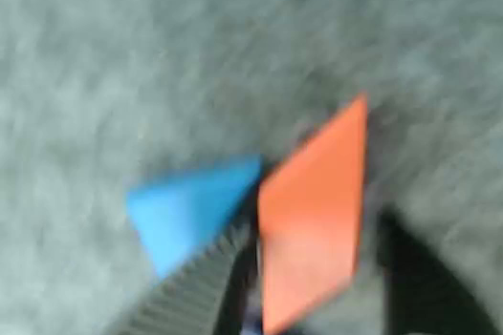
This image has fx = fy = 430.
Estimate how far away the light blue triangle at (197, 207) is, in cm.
10.4
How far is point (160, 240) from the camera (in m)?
0.107
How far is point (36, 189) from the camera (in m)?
0.111
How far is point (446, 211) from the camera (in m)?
0.115
